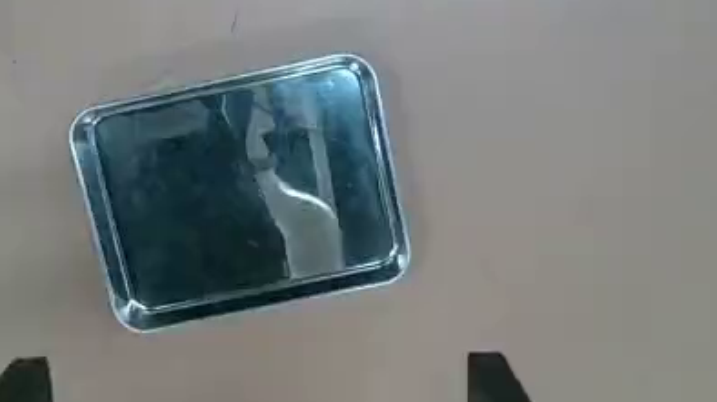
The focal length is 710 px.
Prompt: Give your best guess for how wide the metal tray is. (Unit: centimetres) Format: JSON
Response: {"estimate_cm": 26.6}

